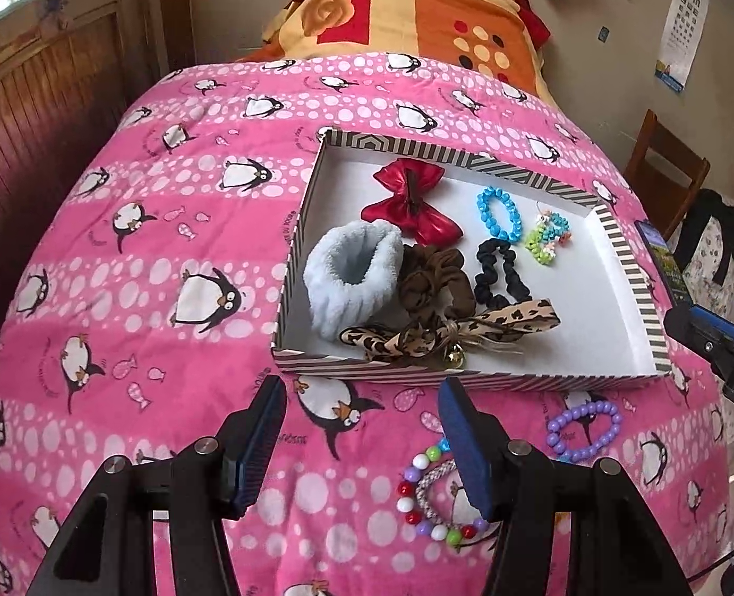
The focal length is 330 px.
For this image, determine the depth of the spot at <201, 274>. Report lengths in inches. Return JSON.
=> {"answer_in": 8.7}
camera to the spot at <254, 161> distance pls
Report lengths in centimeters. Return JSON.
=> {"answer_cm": 30.0}
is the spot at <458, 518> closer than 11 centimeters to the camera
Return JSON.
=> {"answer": false}
